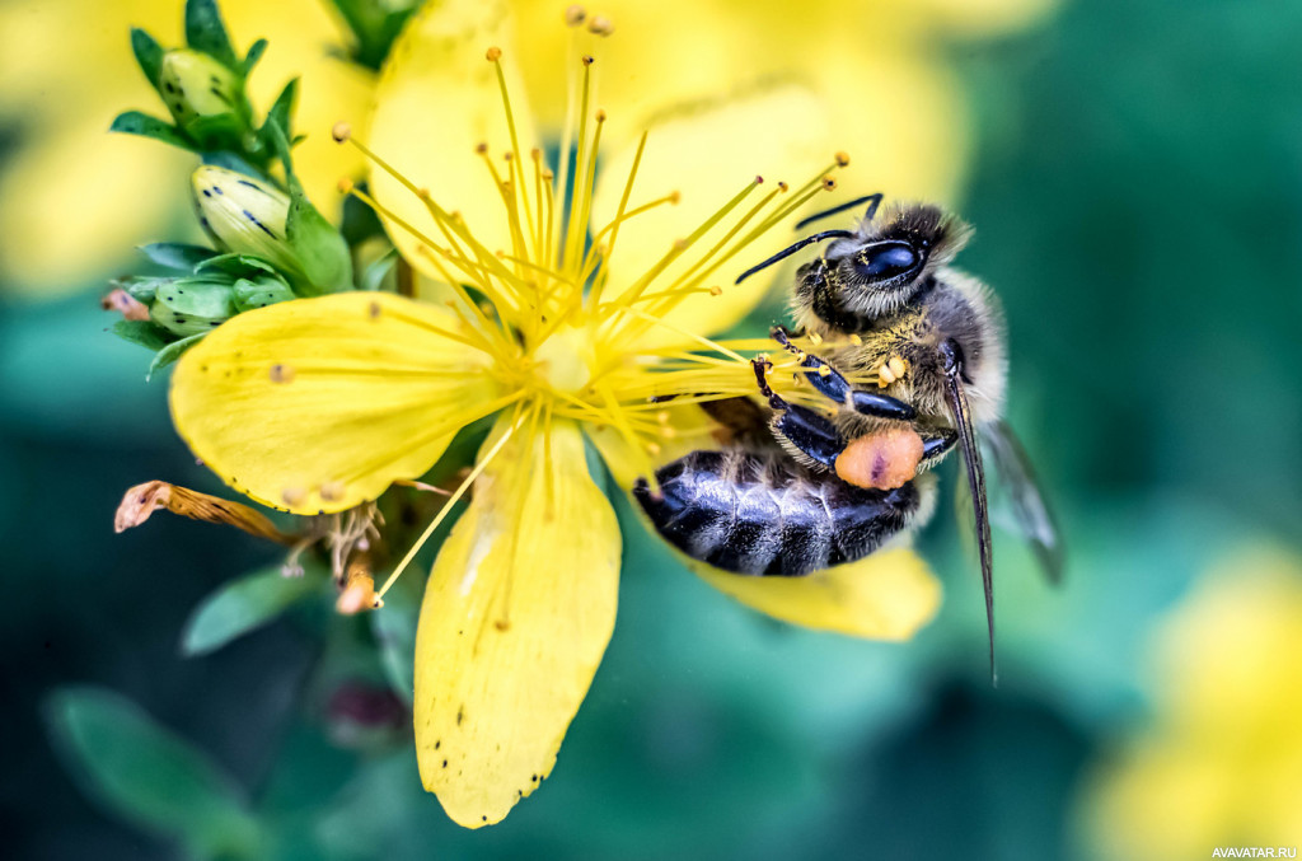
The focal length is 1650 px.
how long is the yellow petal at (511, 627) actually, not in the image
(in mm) It's about 13 mm long.
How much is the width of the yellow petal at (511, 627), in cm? About 0.6 cm, judging by the image.
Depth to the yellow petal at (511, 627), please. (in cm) Estimated at 5.3 cm.
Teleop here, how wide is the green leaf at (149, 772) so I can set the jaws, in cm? I'd estimate 0.4 cm.
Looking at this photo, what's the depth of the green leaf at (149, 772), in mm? Close to 67 mm.
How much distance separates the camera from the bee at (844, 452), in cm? About 5.6 cm from the camera.
